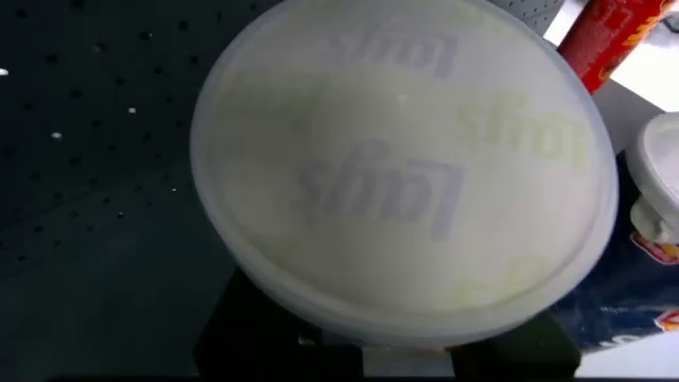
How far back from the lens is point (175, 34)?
244 mm

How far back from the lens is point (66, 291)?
280 mm

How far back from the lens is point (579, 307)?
164 mm

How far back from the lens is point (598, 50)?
363 mm

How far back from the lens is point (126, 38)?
230 mm

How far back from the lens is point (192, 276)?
293 mm

